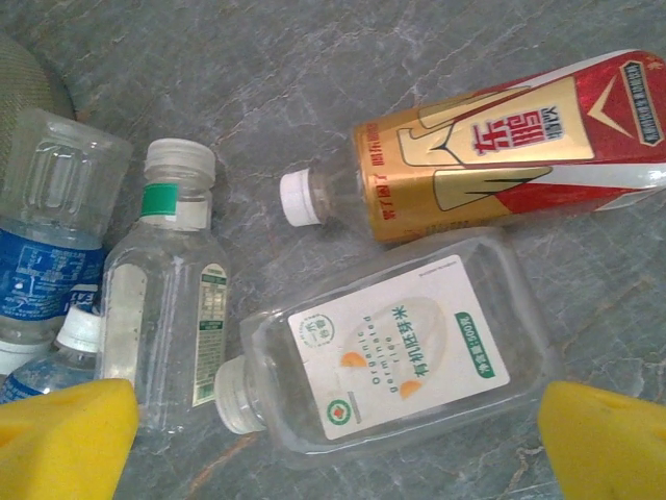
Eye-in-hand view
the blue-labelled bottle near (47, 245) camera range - 23 centimeters
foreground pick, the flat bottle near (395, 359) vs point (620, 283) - the flat bottle near (395, 359)
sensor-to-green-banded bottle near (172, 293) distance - 21 centimeters
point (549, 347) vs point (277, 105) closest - point (549, 347)
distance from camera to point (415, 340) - 19 centimeters
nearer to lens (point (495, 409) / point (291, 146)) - point (495, 409)
